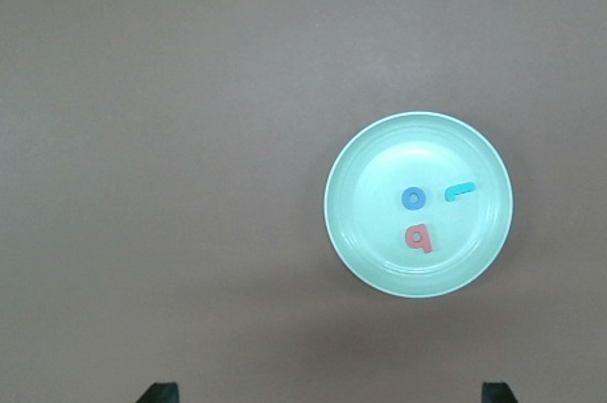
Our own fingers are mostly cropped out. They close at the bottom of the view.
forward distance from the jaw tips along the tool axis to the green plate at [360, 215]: 39.5 cm.
